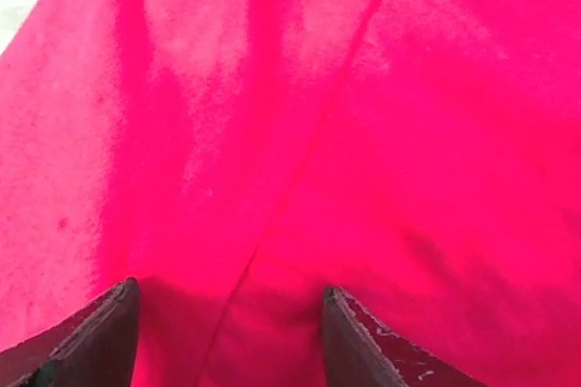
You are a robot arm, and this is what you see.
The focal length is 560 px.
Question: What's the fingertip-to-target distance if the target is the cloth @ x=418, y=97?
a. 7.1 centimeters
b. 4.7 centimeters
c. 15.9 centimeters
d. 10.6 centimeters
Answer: a

